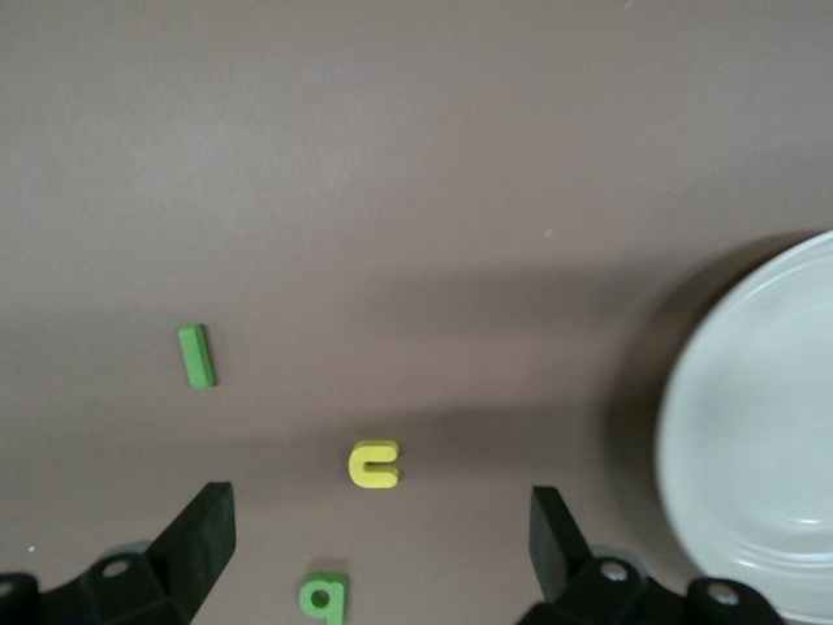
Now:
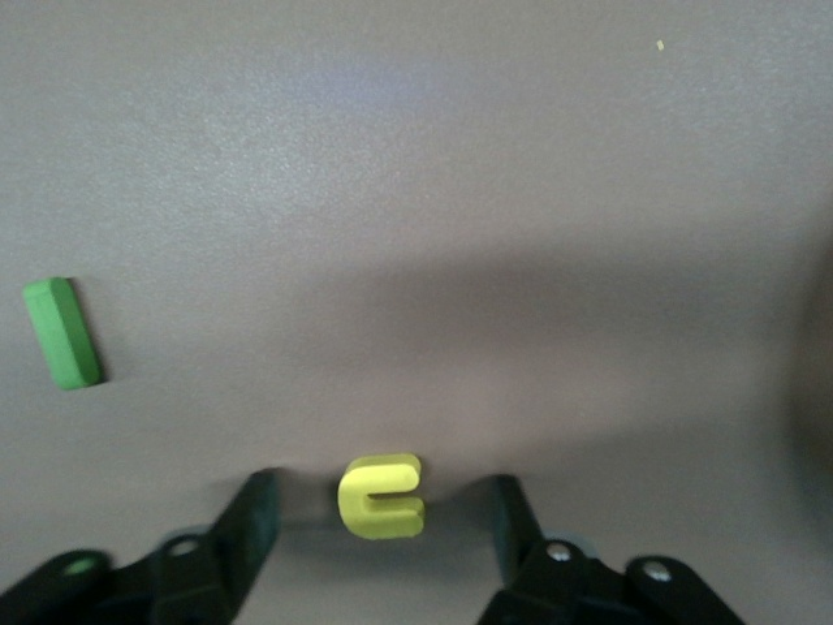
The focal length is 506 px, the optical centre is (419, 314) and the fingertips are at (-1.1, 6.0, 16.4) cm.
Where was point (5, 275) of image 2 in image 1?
[164, 318]
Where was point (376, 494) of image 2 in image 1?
[370, 462]
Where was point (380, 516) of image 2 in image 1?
[372, 475]
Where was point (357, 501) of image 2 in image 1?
[359, 466]
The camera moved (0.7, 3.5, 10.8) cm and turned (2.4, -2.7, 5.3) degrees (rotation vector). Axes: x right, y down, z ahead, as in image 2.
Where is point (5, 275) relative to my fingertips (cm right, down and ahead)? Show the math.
Match in image 1: (164, 318)
Lens distortion: small
With the camera's turn undone = (164, 318) rotated by (-2.4, 2.7, -5.3) degrees = (195, 361)
Parallax in x = 195 − 5 = 190 px
Pixels from centre = 195 − 419 = -224 px
Depth = (focal length × move right − pixels from centre × move ahead) ÷ parallax = (506 × 0.7 − (-224) × 10.8) ÷ 190 = (354.2 − (-2419.2)) ÷ 190 = 2773.4 ÷ 190 = 14.6 cm
Right of the camera ≈ -12.1 cm
Down from the camera ≈ -1.1 cm
Offset = (right, down, depth) − fingertips = (-12.1, -1.1, 14.6) − (-1.1, 6.0, 16.4) = (-11.0, -7.1, -1.8) cm
Between the fingers? no
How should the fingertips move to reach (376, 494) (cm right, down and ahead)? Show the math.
Match in image 1: (370, 462)
Lens distortion: small
With the camera's turn undone = (370, 462) rotated by (-2.4, 2.7, -5.3) degrees = (408, 488)
Parallax in x = 408 − 376 = 32 px
Pixels from centre = 408 − 419 = -11 px
Depth = (focal length × move right − pixels from centre × move ahead) ÷ parallax = (506 × 0.7 − (-11) × 10.8) ÷ 32 = (354.2 − (-118.8)) ÷ 32 = 473 ÷ 32 = 14.8 cm
Right of the camera = (x − centre x) × depth ÷ focal length = (376 − 419) × 14.8 ÷ 506 = -1.3 cm
Down from the camera = (y − centre y) × depth ÷ focal length = (494 − 314) × 14.8 ÷ 506 = 5.3 cm
Offset = (right, down, depth) − fingertips = (-1.3, 5.3, 14.8) − (-1.1, 6.0, 16.4) = (-0.2, -0.7, -1.6) cm
Between the fingers? yes
